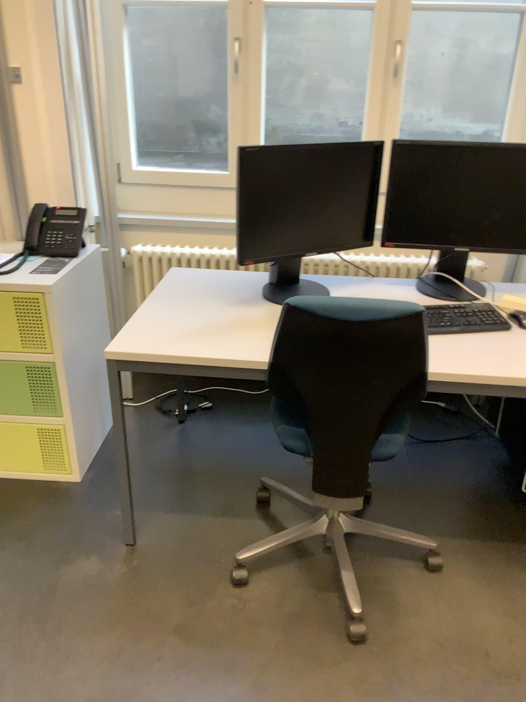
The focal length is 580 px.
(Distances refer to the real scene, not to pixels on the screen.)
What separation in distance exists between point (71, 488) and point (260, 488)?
2.37 feet

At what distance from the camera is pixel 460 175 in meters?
1.95

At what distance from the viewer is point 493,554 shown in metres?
1.95

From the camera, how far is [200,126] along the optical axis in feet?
14.9

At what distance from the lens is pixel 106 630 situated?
5.44ft

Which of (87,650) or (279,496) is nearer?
(87,650)

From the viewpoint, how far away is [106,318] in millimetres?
2512

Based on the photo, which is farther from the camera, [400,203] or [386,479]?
[386,479]

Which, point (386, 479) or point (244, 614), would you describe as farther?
point (386, 479)

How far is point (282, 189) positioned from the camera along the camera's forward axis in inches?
73.1

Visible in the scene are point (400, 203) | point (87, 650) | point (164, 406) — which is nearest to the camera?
point (87, 650)

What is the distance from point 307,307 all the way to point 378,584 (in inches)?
37.8

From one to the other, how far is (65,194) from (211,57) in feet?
8.38

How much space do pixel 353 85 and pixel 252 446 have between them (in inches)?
121

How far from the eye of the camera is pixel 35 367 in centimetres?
208

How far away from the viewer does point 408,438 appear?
2.57m

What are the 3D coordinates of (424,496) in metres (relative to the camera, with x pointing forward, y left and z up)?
(2.21, -0.62, -0.58)

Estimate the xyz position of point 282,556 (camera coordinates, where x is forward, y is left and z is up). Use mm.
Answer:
(1913, -67, -703)

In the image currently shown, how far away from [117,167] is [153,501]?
1.60 meters

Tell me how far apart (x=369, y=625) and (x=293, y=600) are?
0.23m

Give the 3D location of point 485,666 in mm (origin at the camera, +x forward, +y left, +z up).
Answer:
(1576, -606, -877)

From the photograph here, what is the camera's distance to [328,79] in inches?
168

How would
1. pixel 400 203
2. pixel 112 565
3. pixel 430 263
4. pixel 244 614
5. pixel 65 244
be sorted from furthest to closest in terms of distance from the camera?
pixel 430 263 → pixel 65 244 → pixel 400 203 → pixel 112 565 → pixel 244 614
